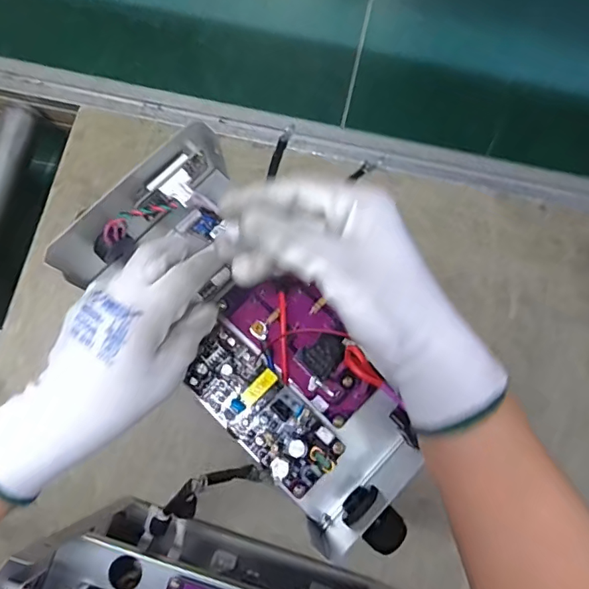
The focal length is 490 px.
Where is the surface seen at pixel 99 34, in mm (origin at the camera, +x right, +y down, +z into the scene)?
(-250, -333, 627)

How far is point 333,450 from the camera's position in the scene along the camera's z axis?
0.360 m

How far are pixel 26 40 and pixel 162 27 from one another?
0.576 feet

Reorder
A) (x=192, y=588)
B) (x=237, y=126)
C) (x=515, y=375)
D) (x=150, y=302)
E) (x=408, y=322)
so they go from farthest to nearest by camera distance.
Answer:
(x=237, y=126)
(x=515, y=375)
(x=192, y=588)
(x=150, y=302)
(x=408, y=322)

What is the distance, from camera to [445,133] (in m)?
0.605

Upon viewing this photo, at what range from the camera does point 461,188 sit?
1.908ft

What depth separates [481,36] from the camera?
639 mm

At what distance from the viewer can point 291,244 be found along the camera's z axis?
25.1 cm

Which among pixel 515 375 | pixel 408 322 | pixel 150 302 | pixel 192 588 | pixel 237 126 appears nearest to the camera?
pixel 408 322

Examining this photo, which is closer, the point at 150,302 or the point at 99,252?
the point at 150,302

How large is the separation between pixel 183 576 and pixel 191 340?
187mm

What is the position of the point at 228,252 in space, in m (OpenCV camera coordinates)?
(-0.038, -0.025, 0.286)

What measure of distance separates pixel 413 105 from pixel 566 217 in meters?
0.228

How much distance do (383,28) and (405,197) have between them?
0.793 feet

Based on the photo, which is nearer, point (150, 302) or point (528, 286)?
point (150, 302)

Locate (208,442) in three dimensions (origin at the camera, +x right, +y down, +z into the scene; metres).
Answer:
(-0.091, 0.157, 0.521)

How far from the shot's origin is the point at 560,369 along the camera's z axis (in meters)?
0.538

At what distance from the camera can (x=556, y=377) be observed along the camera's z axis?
1.753 ft

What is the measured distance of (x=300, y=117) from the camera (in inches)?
24.18

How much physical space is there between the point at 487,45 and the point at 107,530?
0.722 m

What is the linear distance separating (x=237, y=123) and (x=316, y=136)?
9.7 cm

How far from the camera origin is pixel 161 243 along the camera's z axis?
31.5 centimetres

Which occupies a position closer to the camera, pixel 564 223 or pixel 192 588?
pixel 192 588
